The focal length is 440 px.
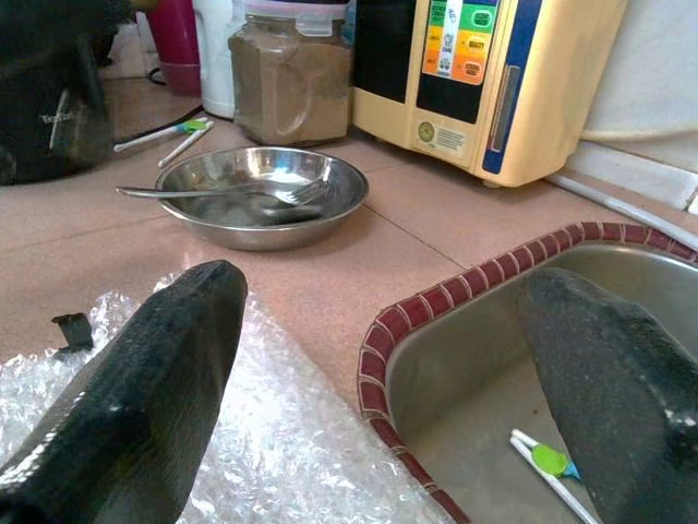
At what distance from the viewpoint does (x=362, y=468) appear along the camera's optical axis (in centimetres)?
13.9

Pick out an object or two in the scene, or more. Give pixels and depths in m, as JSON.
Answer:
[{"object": "metal fork", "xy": [188, 194], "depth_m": 0.317}]

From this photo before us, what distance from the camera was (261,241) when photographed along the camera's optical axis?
0.295 meters

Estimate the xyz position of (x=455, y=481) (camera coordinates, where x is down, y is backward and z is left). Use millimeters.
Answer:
(175, -334, -82)

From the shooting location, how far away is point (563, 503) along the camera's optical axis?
323 millimetres

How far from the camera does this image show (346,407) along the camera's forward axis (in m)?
0.159

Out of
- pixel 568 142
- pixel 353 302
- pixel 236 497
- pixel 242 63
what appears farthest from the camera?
pixel 242 63

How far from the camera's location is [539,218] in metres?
0.385

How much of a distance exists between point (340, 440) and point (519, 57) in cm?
32.1

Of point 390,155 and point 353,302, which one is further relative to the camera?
point 390,155

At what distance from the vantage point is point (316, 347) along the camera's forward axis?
23.5 cm

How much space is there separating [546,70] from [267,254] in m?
0.259

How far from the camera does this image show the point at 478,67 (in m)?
0.366

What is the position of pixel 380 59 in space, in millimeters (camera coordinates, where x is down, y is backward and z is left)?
(-203, -448, -32)

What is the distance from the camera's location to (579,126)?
1.384 ft

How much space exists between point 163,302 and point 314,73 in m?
0.422

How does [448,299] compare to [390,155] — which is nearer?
[448,299]

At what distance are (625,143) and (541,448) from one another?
1.029 ft
